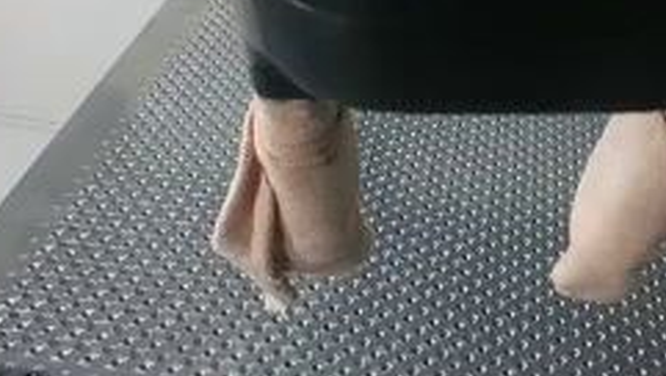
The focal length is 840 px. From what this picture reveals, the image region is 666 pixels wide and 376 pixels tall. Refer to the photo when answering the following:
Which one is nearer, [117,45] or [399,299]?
[399,299]

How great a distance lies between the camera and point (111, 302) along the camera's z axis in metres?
0.67

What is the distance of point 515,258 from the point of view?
2.325ft

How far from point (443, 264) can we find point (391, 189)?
4.28 inches

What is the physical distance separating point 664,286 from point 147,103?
1.753 feet

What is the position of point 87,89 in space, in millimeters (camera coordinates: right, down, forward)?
(-531, -213, 1902)

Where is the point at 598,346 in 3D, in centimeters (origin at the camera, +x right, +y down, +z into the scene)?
(20.4, 12.3, 63.1)

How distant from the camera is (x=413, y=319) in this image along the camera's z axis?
2.143 ft

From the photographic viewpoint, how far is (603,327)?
64.7 centimetres

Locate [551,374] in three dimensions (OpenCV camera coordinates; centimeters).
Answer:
(16.2, 13.9, 61.0)

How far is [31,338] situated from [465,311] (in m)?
0.32

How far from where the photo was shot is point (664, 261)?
70.7 centimetres

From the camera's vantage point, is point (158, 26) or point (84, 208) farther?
point (158, 26)

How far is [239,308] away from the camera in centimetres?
66.4

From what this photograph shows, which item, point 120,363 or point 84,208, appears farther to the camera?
point 84,208

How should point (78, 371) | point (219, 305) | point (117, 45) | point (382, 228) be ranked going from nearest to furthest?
point (78, 371)
point (219, 305)
point (382, 228)
point (117, 45)

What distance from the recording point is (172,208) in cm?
75.6

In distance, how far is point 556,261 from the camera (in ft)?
2.32

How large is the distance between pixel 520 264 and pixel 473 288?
0.05 meters

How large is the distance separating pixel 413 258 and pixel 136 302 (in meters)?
0.22

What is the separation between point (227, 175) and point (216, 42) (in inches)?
9.87

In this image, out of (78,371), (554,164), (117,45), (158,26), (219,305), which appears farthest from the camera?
(117,45)

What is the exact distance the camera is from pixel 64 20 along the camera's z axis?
5.897 feet
